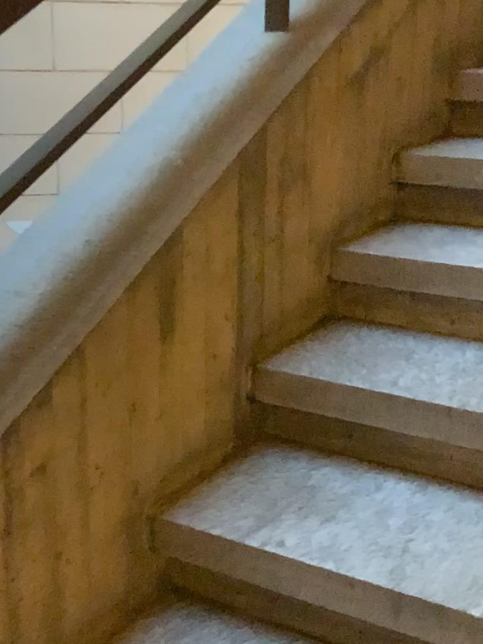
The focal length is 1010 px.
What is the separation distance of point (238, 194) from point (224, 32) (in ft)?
1.43

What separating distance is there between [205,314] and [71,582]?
48cm

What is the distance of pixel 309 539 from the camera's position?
150 centimetres

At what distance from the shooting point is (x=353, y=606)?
1.43 meters

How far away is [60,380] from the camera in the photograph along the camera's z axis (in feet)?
4.38

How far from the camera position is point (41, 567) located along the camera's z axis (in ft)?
4.44

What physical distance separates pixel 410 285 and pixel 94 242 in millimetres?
718

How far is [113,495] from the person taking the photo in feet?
4.88

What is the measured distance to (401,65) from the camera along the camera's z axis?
2.22 m

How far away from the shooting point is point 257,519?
155 cm

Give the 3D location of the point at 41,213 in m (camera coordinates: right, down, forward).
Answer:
(-0.31, -0.17, 1.58)

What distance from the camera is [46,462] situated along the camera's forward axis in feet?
4.36

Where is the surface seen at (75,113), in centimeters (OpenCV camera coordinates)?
(-24, -31, 149)

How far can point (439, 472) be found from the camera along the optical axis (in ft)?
5.55

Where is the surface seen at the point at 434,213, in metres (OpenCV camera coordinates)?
(0.42, -0.23, 2.22)
